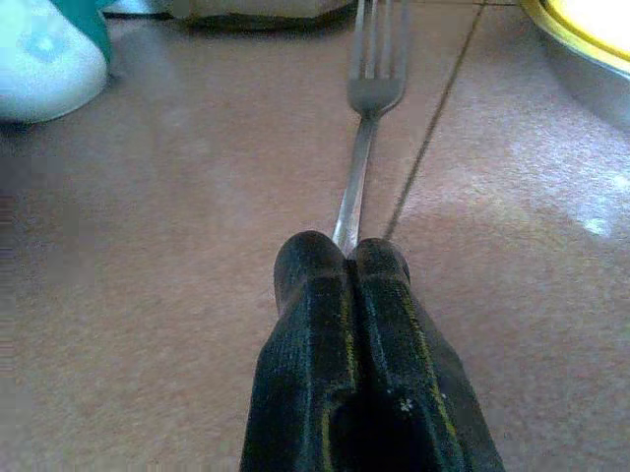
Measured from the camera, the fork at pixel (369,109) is 156 millimetres away.
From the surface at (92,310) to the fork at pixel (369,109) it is 120 millimetres.
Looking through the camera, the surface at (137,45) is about 217 millimetres away.
